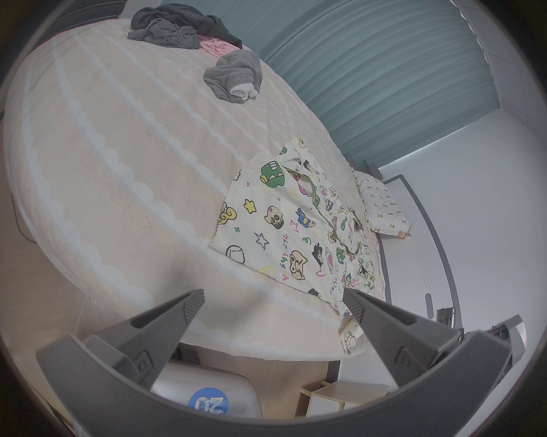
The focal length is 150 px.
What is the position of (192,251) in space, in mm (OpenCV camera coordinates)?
(-80, 33, 136)

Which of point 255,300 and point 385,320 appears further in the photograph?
point 255,300

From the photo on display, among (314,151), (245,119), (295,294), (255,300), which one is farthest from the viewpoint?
(314,151)

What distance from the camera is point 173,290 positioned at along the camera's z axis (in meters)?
0.111

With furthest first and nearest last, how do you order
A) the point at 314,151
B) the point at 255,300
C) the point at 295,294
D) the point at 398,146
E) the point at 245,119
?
the point at 398,146, the point at 314,151, the point at 245,119, the point at 295,294, the point at 255,300

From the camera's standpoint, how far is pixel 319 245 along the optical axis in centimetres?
30.5

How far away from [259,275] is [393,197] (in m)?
1.491

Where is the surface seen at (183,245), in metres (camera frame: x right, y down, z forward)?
(-0.088, 0.027, 0.131)

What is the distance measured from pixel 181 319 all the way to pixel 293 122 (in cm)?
65.5

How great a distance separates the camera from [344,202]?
1.966ft

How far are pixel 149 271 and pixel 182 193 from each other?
0.287ft

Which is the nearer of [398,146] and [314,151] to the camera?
[314,151]

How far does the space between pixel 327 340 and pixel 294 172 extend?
348mm

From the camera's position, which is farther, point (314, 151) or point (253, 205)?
point (314, 151)

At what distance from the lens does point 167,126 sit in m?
0.154

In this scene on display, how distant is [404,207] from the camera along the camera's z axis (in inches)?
39.20

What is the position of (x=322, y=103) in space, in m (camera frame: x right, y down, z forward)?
(0.492, -1.147, 1.194)

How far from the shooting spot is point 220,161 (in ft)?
0.661

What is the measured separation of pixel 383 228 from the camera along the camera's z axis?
870 millimetres

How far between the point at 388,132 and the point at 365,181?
775mm

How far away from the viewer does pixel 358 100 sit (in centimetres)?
107.1

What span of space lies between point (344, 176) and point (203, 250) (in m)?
0.894

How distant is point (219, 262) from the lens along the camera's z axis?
0.150 m
